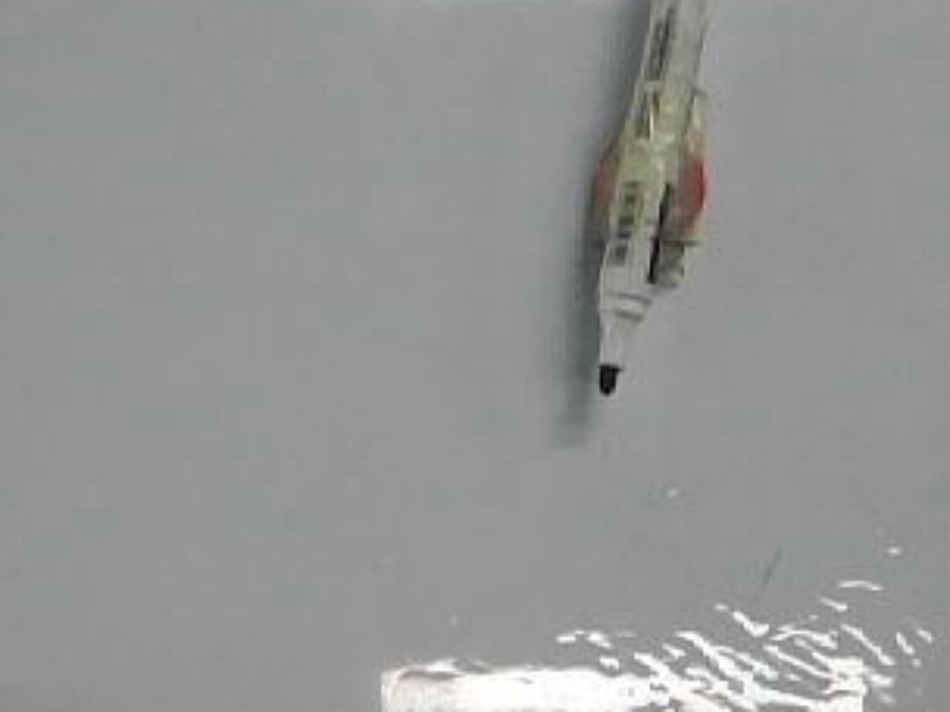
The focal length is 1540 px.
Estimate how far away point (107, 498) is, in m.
0.407
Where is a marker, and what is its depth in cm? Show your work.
Position in the image: (651, 173)
Endpoints: (612, 148), (700, 154)
Span in pixels = sqrt((700 - 612)^2 + (154 - 148)^2) = 88 px
Physical span: about 2.4 cm
Depth = focal length * physical span / span in pixels = 1540 * 2.4 / 88 = 42.0 cm
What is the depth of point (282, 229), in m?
0.423
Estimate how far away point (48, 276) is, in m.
0.418
